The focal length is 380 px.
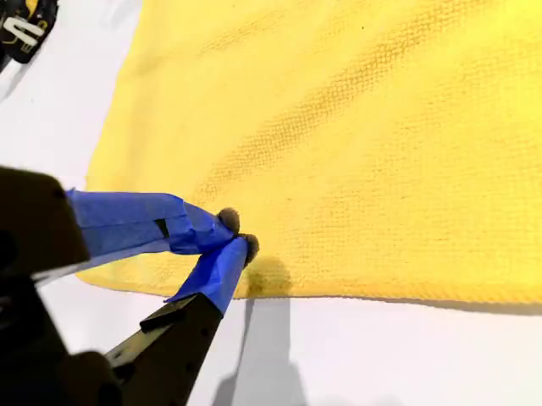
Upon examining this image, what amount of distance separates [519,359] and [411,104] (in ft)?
0.288

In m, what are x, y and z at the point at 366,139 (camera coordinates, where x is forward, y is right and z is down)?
(0.146, 0.035, -0.024)

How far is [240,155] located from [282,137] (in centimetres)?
2.6

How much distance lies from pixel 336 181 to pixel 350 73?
0.047 meters

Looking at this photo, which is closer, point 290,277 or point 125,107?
point 290,277

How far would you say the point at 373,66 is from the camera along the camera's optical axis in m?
0.153

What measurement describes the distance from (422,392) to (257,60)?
17.1 centimetres

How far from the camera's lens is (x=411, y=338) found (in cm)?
11.9

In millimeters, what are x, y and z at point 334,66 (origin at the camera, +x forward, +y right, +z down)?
(165, 26, -59)

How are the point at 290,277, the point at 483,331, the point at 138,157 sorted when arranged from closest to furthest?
1. the point at 483,331
2. the point at 290,277
3. the point at 138,157

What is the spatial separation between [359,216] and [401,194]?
1.7cm

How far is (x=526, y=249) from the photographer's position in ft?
0.348

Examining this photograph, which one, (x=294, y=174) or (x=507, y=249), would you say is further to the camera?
(x=294, y=174)

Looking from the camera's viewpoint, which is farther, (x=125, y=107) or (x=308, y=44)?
(x=125, y=107)

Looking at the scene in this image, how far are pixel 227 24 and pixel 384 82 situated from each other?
0.123 m

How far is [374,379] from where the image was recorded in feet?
0.401

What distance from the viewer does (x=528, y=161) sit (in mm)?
114

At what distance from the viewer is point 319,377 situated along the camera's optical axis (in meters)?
0.133

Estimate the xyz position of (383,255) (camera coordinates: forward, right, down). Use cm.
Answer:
(13.1, 3.7, 1.8)

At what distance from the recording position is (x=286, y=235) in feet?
0.512

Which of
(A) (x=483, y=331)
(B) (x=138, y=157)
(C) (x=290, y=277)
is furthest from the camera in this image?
(B) (x=138, y=157)

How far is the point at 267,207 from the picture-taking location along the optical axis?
169mm

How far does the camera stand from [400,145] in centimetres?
13.7
